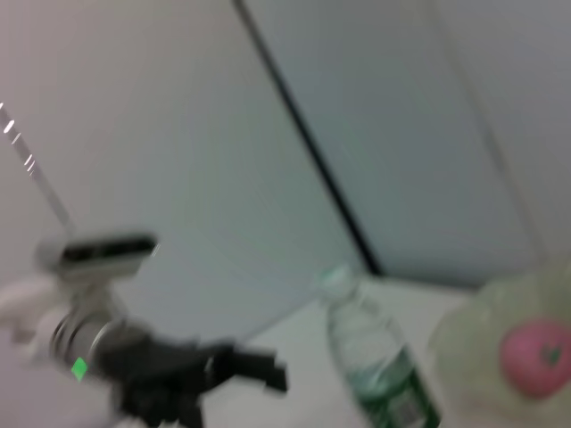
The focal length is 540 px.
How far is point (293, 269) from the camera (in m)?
0.923
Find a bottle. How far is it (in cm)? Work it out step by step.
Position in the image: (375, 366)
Edge pixels: (339, 372), (404, 339)
Size in pixels = sqrt((404 - 339)^2 + (372 - 339)^2) = 73 px
Physical size ≈ 5.8 cm
Depth = focal length * physical size / size in pixels = 540 * 5.8 / 73 = 42.9 cm
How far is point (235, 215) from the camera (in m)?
0.877
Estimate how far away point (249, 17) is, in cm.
84.6
